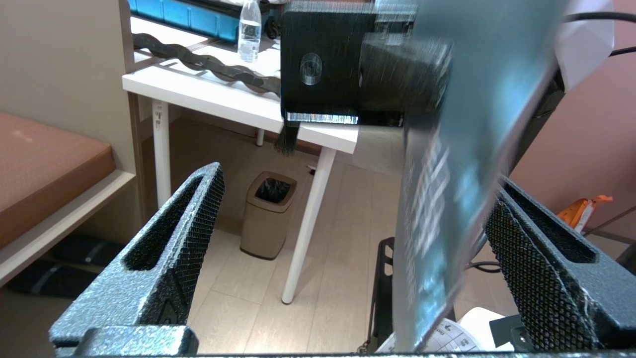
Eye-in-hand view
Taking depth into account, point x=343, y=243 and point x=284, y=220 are 41 cm apart.
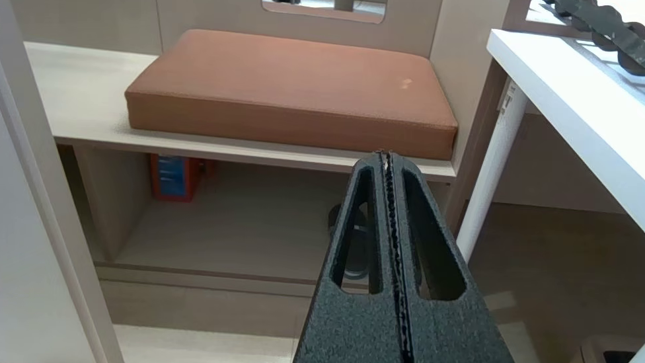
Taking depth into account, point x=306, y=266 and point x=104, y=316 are 49 cm apart.
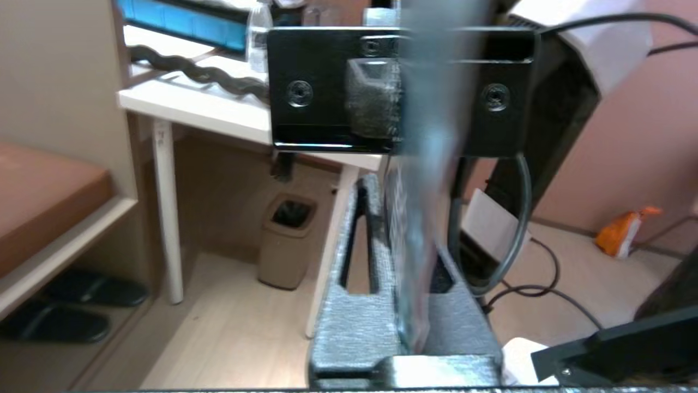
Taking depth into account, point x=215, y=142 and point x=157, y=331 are 127 cm apart.
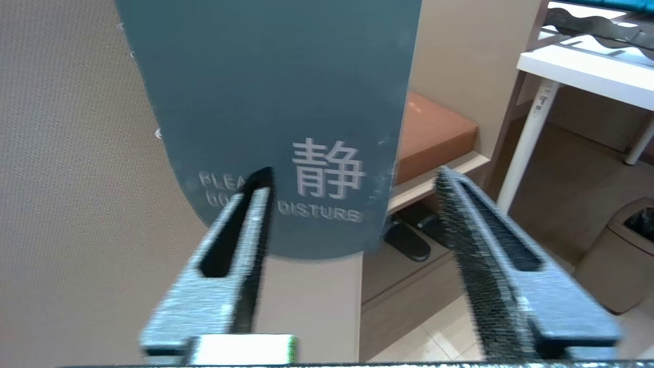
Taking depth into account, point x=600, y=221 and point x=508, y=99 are 87 cm apart.
